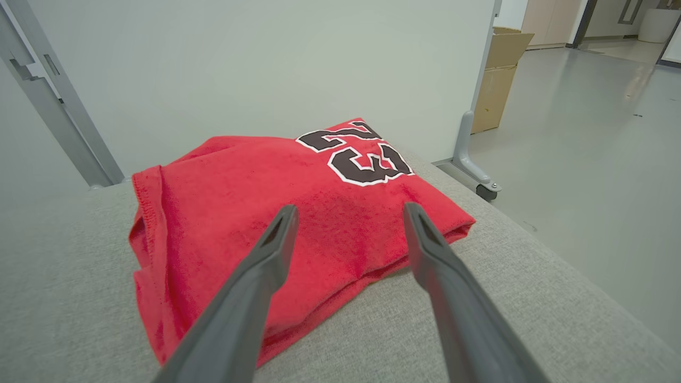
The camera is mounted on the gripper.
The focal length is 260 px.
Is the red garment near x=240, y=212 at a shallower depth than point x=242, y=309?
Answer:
nope
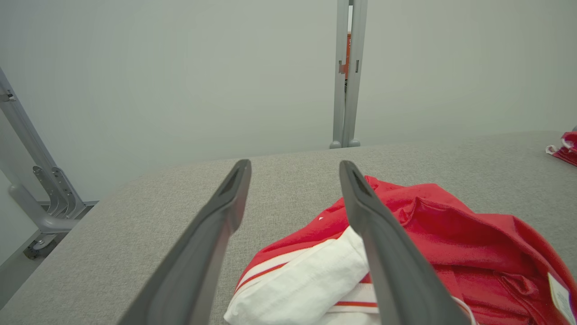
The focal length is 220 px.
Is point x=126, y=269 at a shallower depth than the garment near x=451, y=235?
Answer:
nope
